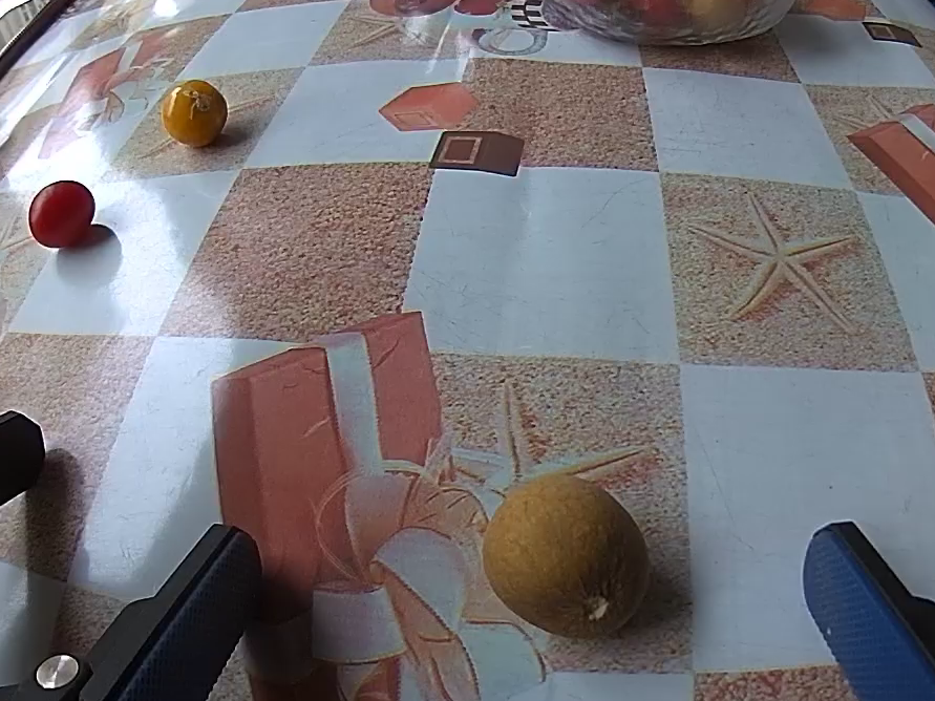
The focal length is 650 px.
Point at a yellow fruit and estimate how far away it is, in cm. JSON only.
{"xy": [566, 558], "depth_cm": 9.2}
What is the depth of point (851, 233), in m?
0.165
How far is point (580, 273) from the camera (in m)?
0.156
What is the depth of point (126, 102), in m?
0.221
